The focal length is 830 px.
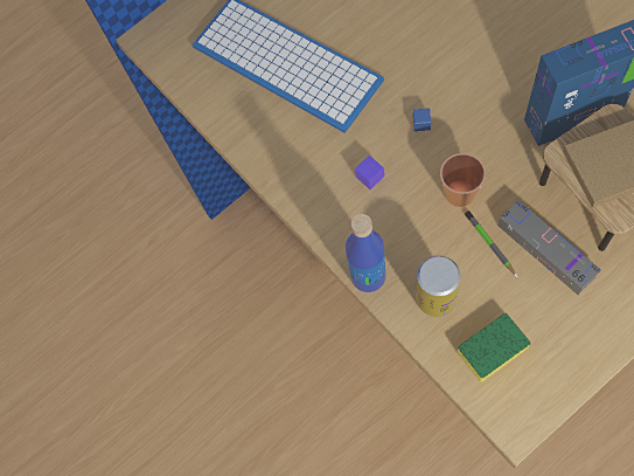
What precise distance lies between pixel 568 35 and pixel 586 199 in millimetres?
390

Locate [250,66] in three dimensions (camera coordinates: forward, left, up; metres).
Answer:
(1.574, 0.126, 0.324)

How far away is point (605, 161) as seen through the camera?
131.1 cm

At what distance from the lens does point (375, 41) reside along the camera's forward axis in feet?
5.202

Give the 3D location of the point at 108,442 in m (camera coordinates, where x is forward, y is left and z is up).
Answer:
(2.261, 0.580, -0.567)

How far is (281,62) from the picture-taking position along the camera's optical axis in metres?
1.571

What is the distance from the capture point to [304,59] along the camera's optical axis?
157.1cm

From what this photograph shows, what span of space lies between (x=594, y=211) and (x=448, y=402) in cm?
102.7

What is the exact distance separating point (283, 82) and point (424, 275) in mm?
499

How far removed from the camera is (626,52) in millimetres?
1294

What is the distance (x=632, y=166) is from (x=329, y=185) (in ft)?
1.645

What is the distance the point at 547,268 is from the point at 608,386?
0.949 m

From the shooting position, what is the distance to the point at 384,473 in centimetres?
215.7

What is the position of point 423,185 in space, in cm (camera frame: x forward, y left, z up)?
(146.6, -18.7, 9.2)

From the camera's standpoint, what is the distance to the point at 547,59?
1303mm

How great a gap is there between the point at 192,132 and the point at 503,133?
0.874 m

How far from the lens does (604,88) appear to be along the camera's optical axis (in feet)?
4.457

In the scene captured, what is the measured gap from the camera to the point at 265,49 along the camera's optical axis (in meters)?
1.584
